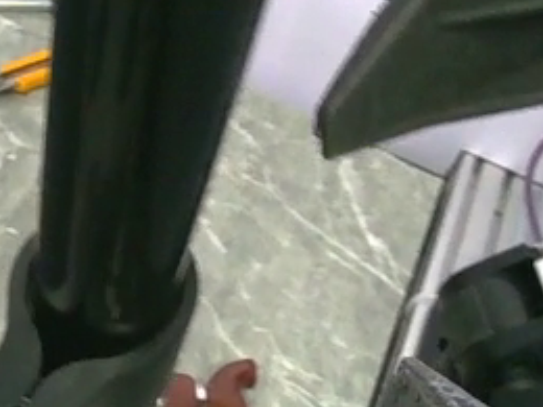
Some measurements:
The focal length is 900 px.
[request] Which object, pixel <203, 13> or the clip at pixel <78, 366>, has more distance to the camera? Reply in plain English.
[reply] Comparing pixel <203, 13> with the clip at pixel <78, 366>, the object at greater depth is the clip at pixel <78, 366>.
[request] Compare the depth of pixel <410, 65> and pixel <143, 176>. Which is farther? Reply in plain English.
[reply] In terms of distance to the camera, between pixel <410, 65> and pixel <143, 176> the larger belongs to pixel <410, 65>.
[request] If I'm looking through this camera, how far away is pixel <299, 203>? Round it. Reply in plain English.
[reply] The camera's distance to pixel <299, 203> comes out to 0.74 meters.
[request] How far back from the lens is pixel <462, 286>? Round it. Reply in plain English.
[reply] Pixel <462, 286> is at a depth of 0.54 meters.
[request] please estimate depth for pixel <276, 274>
Round it. Reply in plain English.
[reply] Pixel <276, 274> has a depth from the camera of 0.68 meters.
[request] What's the range from the camera to pixel <351, 201>? Round it. Reply in plain English.
[reply] The estimated depth of pixel <351, 201> from the camera is 0.76 meters.
